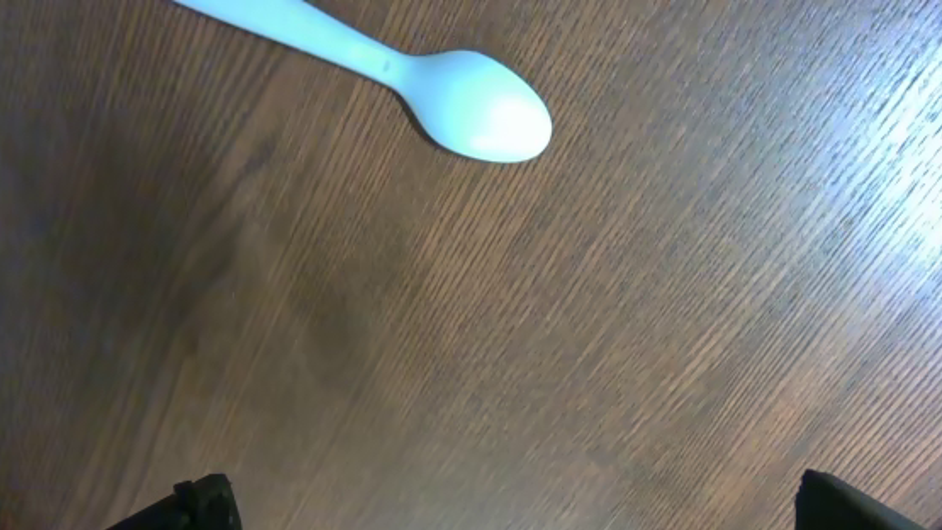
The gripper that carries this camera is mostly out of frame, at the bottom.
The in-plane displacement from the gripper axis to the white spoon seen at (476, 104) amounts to 10 mm to the left and 55 mm up.
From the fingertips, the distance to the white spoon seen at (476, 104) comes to 141 mm.
